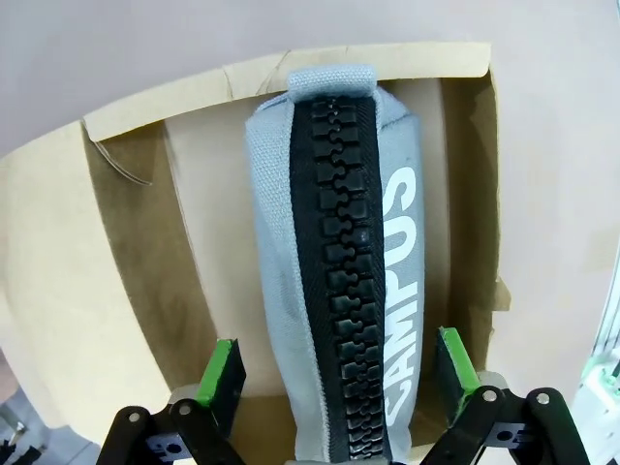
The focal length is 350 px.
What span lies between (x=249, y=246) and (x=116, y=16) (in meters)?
0.193

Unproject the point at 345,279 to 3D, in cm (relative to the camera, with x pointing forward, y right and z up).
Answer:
(11.1, 1.1, -1.3)

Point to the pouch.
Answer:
[329,292]

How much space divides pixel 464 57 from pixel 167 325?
0.206m

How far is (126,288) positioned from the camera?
158 millimetres

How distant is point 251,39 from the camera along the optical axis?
19.2 cm

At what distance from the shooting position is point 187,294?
0.738 ft

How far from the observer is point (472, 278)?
0.193m

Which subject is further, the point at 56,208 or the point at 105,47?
the point at 105,47

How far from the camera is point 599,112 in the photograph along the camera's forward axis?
19.3 centimetres

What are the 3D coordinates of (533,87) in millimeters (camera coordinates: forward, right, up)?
(193, 153, 104)

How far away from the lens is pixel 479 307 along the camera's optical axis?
184mm

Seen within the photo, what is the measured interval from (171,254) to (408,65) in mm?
173

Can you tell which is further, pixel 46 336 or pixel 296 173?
pixel 46 336

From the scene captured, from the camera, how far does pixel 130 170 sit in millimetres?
167

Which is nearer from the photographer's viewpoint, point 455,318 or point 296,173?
point 296,173

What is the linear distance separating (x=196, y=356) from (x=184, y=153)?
0.138m

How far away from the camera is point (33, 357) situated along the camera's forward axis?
21.7cm
